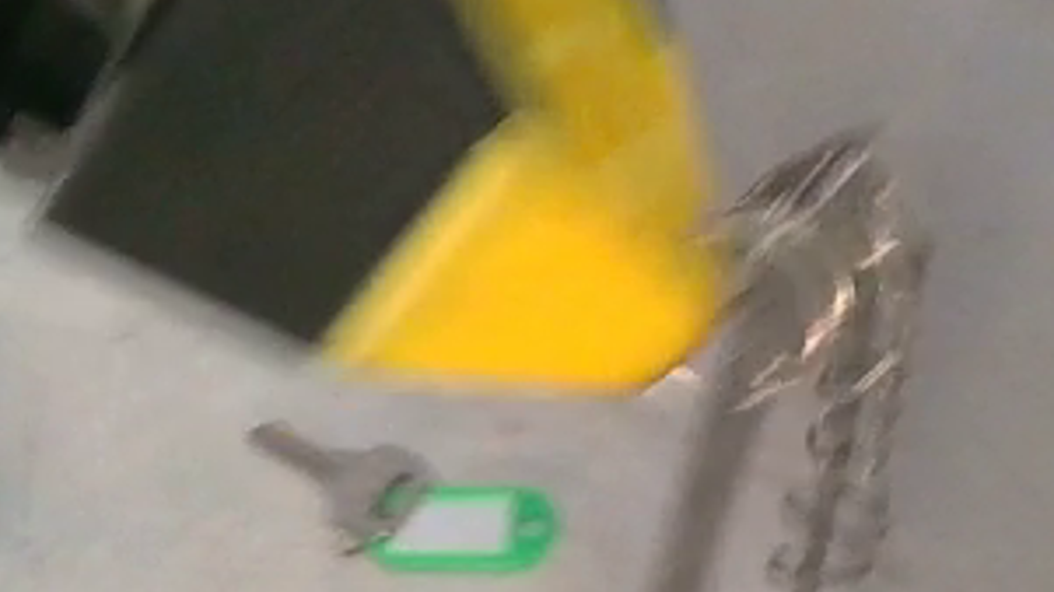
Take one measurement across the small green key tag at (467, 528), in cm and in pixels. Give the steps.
Physical size ≈ 4.1 cm
Edges: (397, 528), (558, 528)
Size in pixels = 558 − 397 = 161 px
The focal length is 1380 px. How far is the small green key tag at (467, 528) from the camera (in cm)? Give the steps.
Depth = focal length × physical size / size in pixels = 1380 × 4.1 / 161 = 35.1 cm
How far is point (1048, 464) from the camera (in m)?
0.33
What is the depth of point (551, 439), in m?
0.35
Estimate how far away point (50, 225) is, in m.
0.14
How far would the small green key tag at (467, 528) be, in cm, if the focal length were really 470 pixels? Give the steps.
Depth = focal length × physical size / size in pixels = 470 × 4.1 / 161 = 12.0 cm
